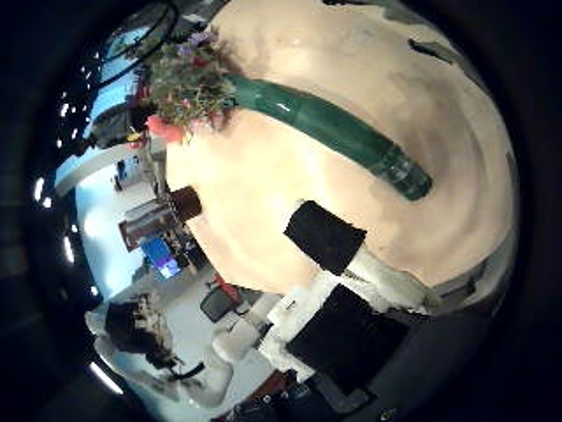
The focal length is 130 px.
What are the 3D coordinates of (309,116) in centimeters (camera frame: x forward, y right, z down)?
(10.1, 2.9, -8.0)

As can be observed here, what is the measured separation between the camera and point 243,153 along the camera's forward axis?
22.2cm

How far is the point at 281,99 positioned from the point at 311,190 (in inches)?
4.57

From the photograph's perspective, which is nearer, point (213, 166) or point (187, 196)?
point (213, 166)

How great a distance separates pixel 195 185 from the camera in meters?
0.400

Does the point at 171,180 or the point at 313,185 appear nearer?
the point at 313,185

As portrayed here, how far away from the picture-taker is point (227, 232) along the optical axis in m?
0.383

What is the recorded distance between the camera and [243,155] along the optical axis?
0.736 feet

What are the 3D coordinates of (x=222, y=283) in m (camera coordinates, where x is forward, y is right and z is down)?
(1.783, -0.846, 1.178)

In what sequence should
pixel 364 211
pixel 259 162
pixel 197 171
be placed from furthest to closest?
pixel 197 171, pixel 259 162, pixel 364 211

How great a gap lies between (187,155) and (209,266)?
2.625 m

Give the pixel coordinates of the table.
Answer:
(378, 80)

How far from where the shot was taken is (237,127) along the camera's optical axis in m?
0.205

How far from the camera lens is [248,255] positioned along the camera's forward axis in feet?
1.193

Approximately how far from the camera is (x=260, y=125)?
0.179 m

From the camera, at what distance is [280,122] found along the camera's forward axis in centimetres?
16.1

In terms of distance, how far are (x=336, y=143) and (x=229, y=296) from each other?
2.458 metres

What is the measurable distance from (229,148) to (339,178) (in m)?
0.208
